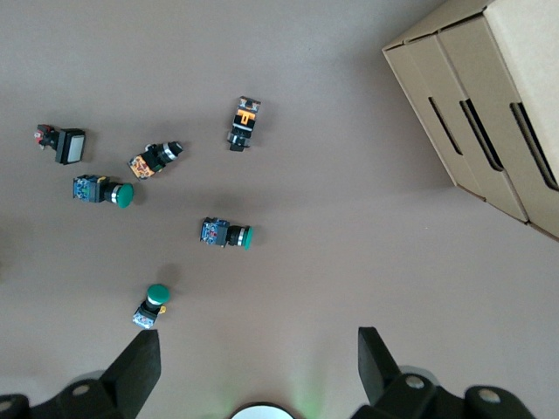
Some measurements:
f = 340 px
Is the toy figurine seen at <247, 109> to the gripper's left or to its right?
left
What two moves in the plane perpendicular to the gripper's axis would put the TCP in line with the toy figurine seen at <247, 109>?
3.3 centimetres left / 16.3 centimetres up
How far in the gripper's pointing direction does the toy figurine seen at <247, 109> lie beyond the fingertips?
32.0 centimetres
